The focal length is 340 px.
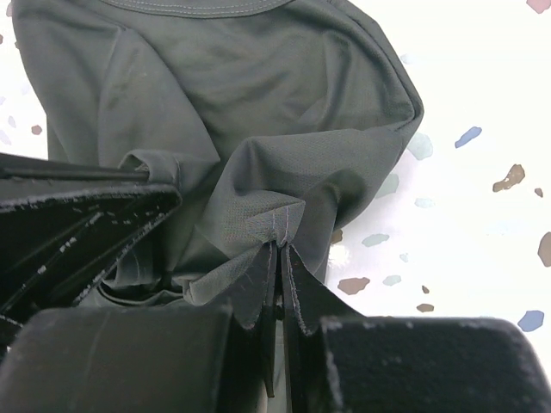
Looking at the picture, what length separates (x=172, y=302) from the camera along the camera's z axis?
9.12 inches

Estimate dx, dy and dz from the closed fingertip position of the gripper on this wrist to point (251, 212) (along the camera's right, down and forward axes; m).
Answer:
(-0.013, -0.018, 0.005)

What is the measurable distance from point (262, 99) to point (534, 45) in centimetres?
15.2

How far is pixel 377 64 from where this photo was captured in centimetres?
18.7

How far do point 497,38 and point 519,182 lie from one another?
80mm

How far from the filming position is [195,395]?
0.095ft

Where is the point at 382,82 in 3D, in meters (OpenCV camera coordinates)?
(0.056, -0.072, 0.188)

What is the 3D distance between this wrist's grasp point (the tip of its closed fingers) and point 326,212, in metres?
0.043

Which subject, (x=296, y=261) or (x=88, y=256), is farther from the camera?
(x=88, y=256)

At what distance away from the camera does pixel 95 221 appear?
5.47 inches

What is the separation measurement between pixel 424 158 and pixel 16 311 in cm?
21.1

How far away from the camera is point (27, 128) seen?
26.4 centimetres

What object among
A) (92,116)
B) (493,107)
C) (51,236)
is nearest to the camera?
(51,236)

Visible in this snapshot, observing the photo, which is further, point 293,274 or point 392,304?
point 392,304

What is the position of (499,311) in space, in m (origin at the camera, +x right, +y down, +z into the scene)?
(0.133, 0.061, 0.205)

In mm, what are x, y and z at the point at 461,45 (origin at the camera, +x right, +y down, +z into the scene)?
(99, -92, 185)

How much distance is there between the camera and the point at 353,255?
0.221 metres

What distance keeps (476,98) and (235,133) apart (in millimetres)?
145

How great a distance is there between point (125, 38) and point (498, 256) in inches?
10.79

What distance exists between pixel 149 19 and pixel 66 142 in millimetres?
104

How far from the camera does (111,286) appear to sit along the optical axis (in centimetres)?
23.2

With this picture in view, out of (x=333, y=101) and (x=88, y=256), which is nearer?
(x=88, y=256)

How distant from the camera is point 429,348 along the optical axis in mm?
31

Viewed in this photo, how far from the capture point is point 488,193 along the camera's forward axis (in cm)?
19.5

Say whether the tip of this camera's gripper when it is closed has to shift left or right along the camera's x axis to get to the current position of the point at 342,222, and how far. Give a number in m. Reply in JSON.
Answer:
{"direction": "right", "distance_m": 0.036}

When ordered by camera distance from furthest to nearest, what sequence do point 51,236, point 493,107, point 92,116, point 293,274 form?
point 92,116
point 493,107
point 51,236
point 293,274

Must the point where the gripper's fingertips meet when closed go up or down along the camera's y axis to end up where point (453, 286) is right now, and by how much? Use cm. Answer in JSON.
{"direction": "down", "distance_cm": 2.9}
